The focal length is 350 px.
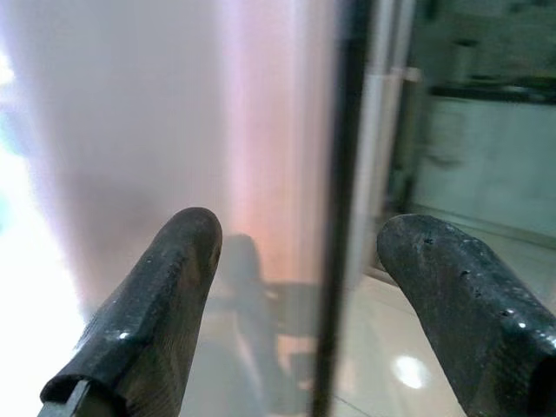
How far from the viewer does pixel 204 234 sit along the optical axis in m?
0.09

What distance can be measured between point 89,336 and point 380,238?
0.08 metres

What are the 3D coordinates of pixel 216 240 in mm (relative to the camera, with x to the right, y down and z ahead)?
(-17, 10, 95)

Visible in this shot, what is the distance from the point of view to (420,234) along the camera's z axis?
3.27 inches

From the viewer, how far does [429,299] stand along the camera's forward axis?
7.9 centimetres

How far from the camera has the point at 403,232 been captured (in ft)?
0.29

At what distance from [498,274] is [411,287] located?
0.082ft

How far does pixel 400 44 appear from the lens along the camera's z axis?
901 mm

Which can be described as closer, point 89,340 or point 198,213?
point 89,340

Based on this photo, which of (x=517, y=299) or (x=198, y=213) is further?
(x=198, y=213)

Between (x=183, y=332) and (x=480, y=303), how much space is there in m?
0.06

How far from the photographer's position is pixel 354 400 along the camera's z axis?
89.4cm

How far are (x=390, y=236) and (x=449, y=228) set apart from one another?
0.02m

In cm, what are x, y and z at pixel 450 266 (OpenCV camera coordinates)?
(3.5, 1.2, 7.1)

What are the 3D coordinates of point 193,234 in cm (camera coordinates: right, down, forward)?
(-2.0, 0.7, 8.2)

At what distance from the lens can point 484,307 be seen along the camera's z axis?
6.1 centimetres

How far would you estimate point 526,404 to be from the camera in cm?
5.6

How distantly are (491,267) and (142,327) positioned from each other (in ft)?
0.21

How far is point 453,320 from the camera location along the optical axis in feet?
0.23
